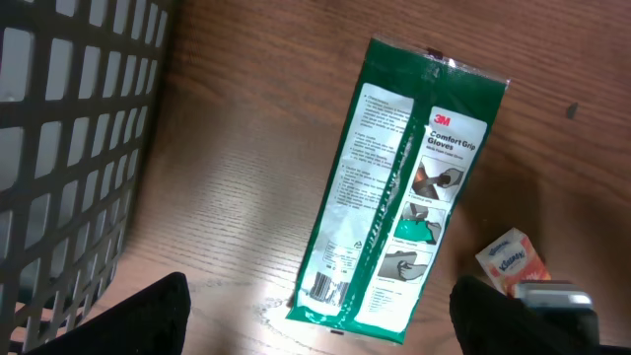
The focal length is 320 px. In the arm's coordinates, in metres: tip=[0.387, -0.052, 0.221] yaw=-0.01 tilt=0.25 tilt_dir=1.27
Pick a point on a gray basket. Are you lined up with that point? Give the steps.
Gray basket: at (82, 45)
Where the gripper would land: (299, 161)
Offset right in the image ~ -0.104 m
Offset up in the image ~ 0.081 m
Image right, in the arm's axes = (cos(yaw), sin(yaw)) = (cos(-0.01), sin(-0.01)) = (1.000, -0.010)
Image up, in the arm's axes = (-sin(yaw), cos(yaw)) = (0.010, 1.000)
Move = offset right * image right + offset up * image up = -0.104 * (1.000, -0.010) + 0.081 * (0.010, 1.000) = (-0.103, 0.082) m
New position = tip + move = (0.387, -0.052) + (-0.103, 0.082) = (0.284, 0.030) m
Length of the move = sqrt((-0.103)**2 + 0.082**2) = 0.132 m
Lined up (within 0.02 m)? 0.132 >= 0.02, so no
